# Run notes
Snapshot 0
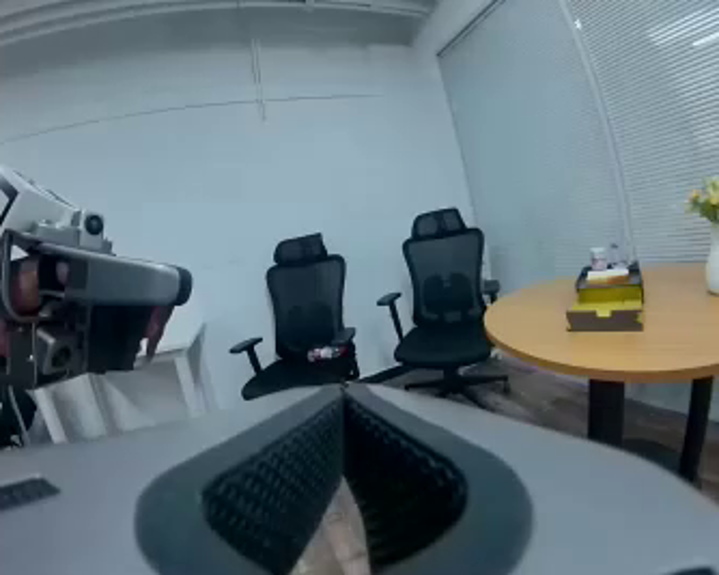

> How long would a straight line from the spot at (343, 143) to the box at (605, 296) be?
The distance is about 6.2 ft.
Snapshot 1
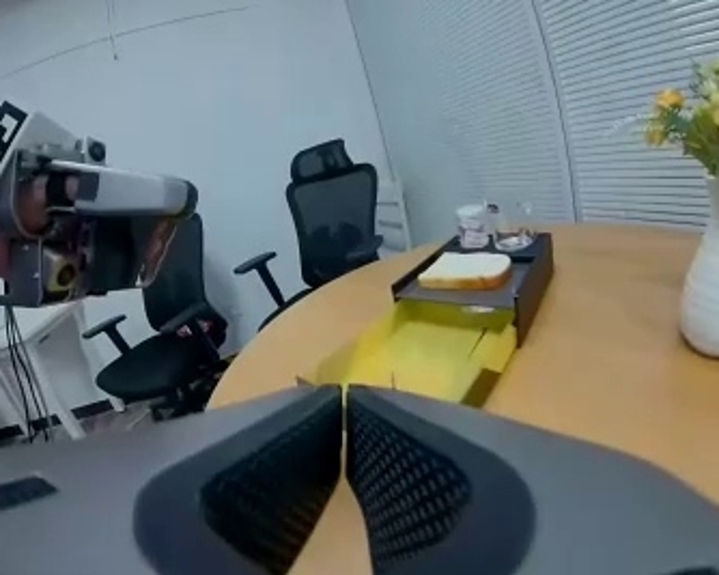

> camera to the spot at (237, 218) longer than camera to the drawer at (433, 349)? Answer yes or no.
yes
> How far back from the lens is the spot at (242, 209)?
The depth is 5.8 ft.
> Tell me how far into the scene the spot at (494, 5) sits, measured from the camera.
Estimated at 2.5 ft.
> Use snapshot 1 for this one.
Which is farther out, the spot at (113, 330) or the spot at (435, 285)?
I think the spot at (113, 330).
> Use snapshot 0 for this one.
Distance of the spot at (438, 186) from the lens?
7.9 ft.
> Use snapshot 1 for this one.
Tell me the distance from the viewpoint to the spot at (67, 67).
The depth is 3.9 ft.
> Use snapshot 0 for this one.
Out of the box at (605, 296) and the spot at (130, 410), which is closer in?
The box at (605, 296), I think.
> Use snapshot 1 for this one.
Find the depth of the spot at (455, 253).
That's 2.0 ft.
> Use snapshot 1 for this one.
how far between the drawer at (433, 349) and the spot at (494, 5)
approx 3.5 ft
